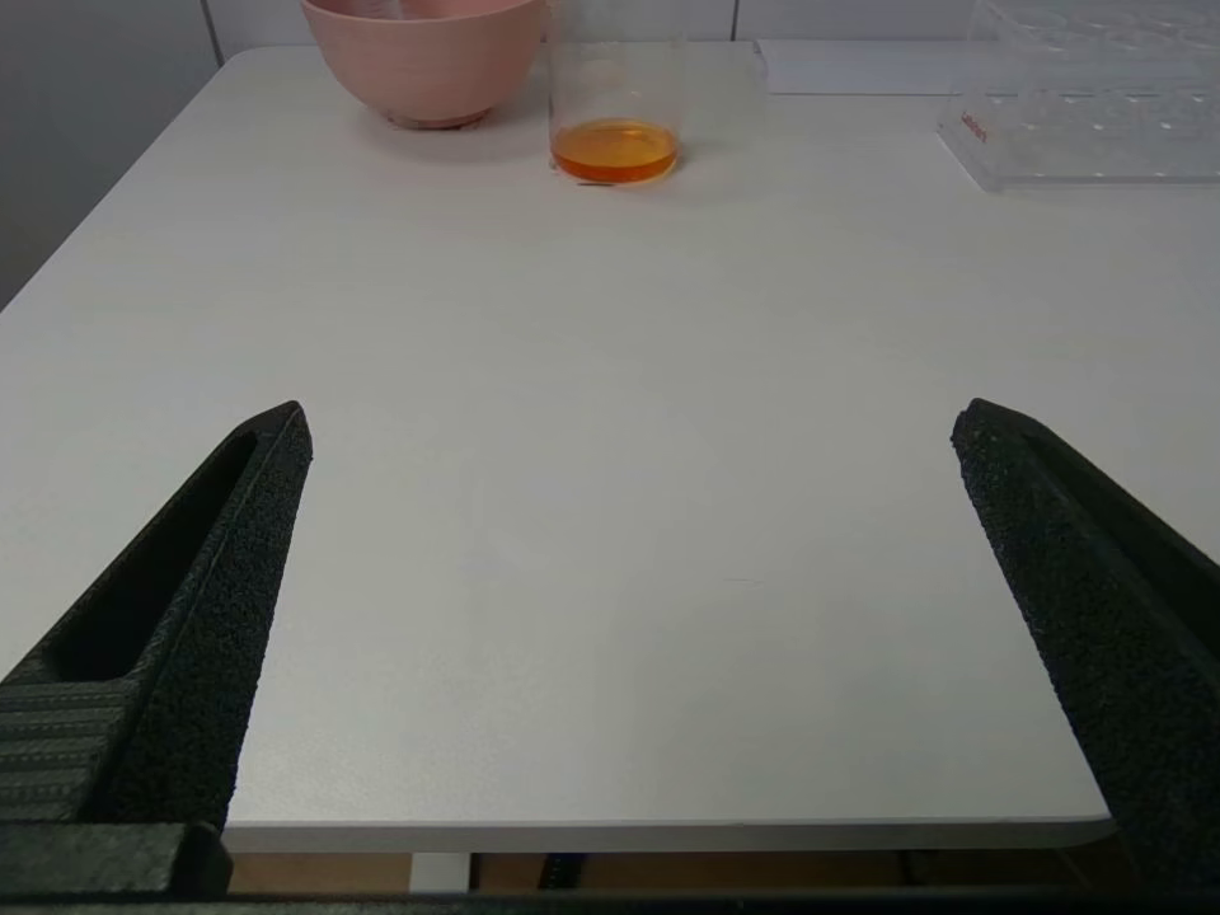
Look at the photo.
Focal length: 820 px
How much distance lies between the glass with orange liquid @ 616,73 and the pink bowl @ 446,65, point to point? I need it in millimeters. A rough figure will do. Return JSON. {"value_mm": 102}
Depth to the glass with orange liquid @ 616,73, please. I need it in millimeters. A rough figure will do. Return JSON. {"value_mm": 425}
